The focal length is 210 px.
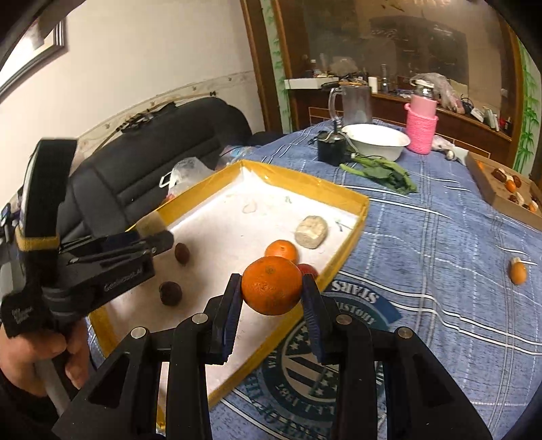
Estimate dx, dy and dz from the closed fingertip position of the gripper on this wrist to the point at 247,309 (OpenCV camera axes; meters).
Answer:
(-0.022, 0.044, 0.060)

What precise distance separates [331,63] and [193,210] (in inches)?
47.32

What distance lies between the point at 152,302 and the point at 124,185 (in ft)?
2.666

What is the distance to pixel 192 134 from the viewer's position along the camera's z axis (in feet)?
3.149

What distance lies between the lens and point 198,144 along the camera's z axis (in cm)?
98.7

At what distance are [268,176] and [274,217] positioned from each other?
8.2cm

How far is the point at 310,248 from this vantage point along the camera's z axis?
232mm

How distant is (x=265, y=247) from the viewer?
0.810 feet

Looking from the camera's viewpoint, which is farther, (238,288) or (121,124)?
(121,124)

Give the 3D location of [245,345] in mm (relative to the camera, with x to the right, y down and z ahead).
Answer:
(-21, 105, 162)

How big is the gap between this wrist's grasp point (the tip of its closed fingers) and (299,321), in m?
0.074

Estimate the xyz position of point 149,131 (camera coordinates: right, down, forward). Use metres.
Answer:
(-0.586, -0.465, 0.820)

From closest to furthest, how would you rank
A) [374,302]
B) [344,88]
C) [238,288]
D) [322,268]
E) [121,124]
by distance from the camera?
[238,288] < [374,302] < [322,268] < [344,88] < [121,124]

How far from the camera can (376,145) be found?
1.072 ft

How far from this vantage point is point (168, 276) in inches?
8.92

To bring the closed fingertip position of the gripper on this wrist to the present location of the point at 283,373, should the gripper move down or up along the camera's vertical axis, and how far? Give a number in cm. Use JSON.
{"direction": "down", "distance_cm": 8.5}

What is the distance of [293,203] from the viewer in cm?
30.2

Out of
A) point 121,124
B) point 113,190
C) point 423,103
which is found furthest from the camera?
point 121,124

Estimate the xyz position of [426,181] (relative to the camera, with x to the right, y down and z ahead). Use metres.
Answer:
(0.295, -0.084, 0.303)

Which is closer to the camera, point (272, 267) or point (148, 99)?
point (272, 267)

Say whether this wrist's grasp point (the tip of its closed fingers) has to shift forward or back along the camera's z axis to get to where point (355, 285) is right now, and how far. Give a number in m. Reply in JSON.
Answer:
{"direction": "forward", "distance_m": 0.064}

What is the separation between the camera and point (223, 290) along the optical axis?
0.684ft

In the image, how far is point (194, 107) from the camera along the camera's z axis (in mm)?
950

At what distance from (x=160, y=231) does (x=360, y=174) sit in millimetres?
323

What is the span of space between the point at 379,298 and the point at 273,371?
0.121 meters

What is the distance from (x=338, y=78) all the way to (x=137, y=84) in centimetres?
112.6

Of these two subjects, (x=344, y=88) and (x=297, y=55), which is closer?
(x=344, y=88)
